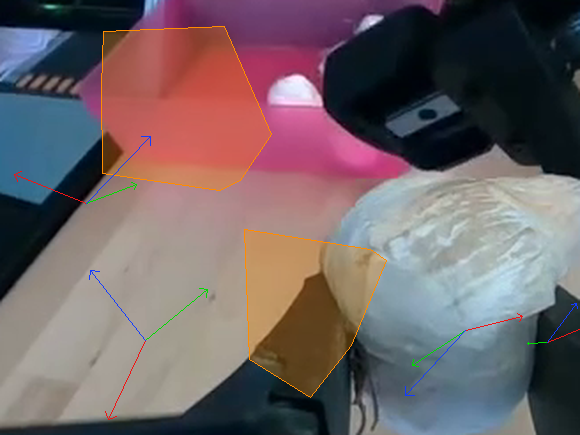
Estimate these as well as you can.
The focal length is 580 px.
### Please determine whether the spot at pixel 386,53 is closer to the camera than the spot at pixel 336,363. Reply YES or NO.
NO

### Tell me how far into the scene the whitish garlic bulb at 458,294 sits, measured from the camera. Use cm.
8.1 cm

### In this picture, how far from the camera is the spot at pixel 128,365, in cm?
35.3 cm

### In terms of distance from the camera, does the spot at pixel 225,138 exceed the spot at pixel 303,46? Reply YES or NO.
NO

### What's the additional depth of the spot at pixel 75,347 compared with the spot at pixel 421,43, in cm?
21.4 cm

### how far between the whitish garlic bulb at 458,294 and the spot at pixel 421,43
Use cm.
9.8 cm

